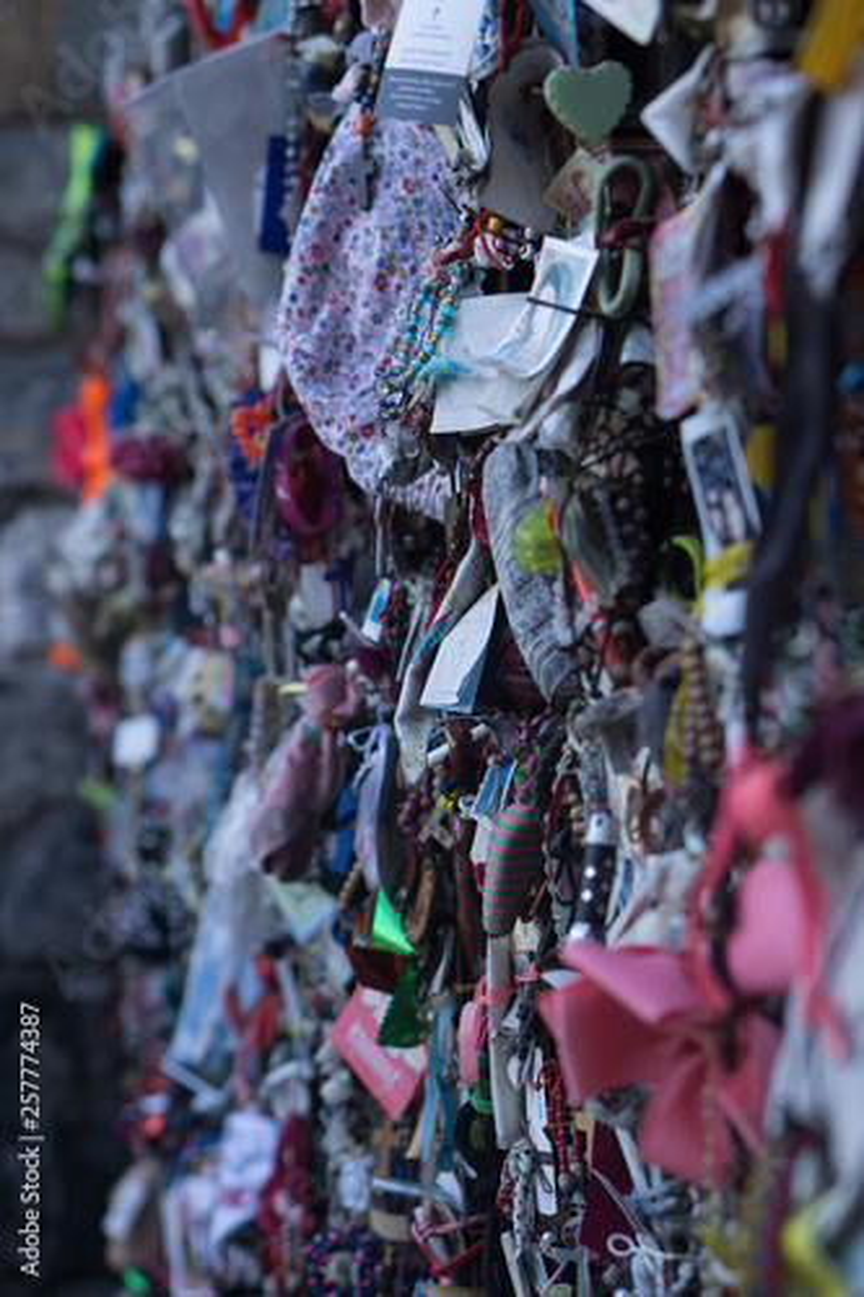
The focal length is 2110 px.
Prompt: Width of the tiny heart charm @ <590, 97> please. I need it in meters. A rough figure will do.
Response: 0.04 meters

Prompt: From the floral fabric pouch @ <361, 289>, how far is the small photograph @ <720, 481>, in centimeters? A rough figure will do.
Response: Around 38 centimeters.

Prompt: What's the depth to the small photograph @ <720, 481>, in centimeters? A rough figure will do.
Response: About 86 centimeters from the camera.

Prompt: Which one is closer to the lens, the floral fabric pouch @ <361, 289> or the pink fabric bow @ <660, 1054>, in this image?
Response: The pink fabric bow is closer to the camera.

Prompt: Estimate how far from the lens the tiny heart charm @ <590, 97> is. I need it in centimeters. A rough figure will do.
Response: Roughly 94 centimeters from the viewpoint.

